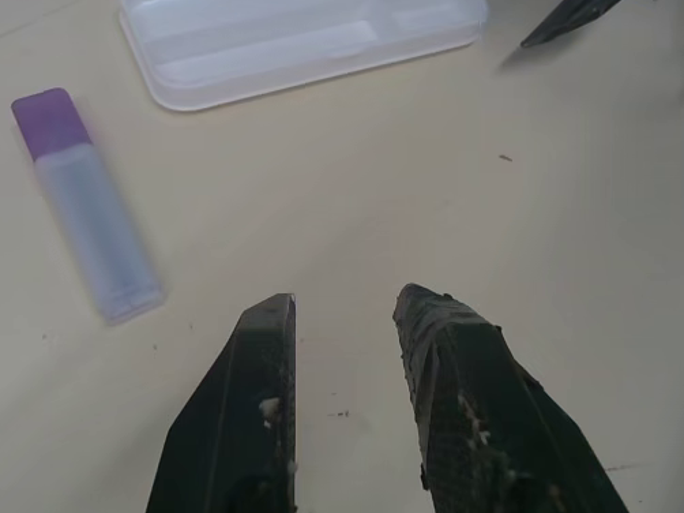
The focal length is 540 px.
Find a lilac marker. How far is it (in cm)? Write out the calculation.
Position in the image: (89, 205)
Opposite edges: (57, 216), (114, 190)
Size in the image = √((114 - 57)² + (216 - 190)²) = 63 px
Actual size ≈ 2.5 cm
Depth = focal length · actual size / size in the image = 540 · 2.5 / 63 = 21.4 cm
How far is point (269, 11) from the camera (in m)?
0.30
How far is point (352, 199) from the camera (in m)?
0.25
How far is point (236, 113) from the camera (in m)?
0.27
